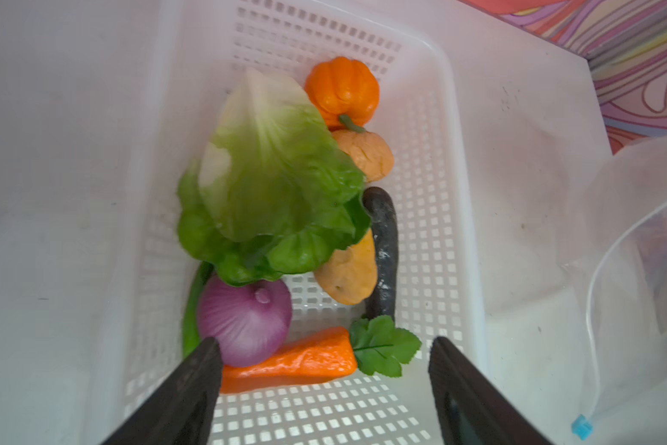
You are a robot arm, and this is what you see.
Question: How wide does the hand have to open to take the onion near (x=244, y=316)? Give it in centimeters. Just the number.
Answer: 6.8

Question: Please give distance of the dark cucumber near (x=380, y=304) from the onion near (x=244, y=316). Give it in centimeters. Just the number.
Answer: 13.9

